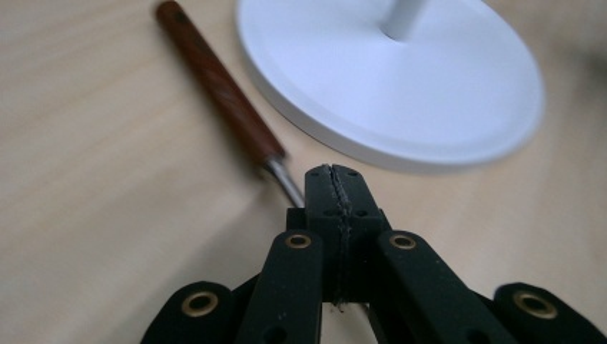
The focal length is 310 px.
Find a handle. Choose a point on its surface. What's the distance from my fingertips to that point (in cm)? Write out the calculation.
Where the fingertips would meet: at (331, 189), depth ≈ 11.2 cm
Handle: at (222, 89), depth ≈ 15.1 cm
Forward = object depth − fingertip depth = 15.1 − 11.2 = 3.9 cm
Right of the fingertips ≈ -4.9 cm
Down from the fingertips ≈ -4.7 cm
Straight-line distance = √(forward² + right² + down²) = √(3.9² + (-4.9)² + (-4.7)²) = 7.8 cm
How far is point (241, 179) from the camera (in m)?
0.15
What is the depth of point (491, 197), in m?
0.17
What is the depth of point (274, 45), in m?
0.18
